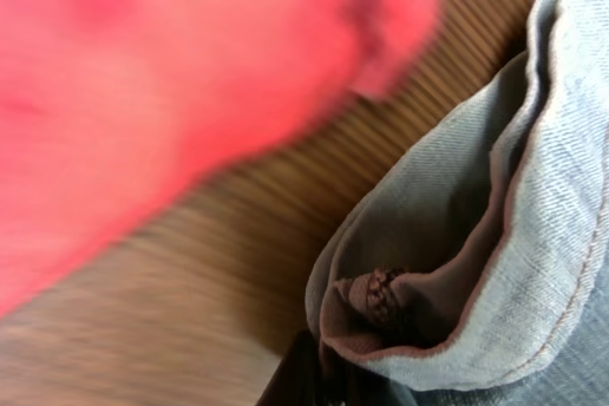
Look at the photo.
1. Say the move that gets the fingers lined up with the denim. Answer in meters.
Move 0.072 meters right and 0.044 meters up to align with the denim.
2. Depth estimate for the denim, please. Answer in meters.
Maybe 0.111 meters.
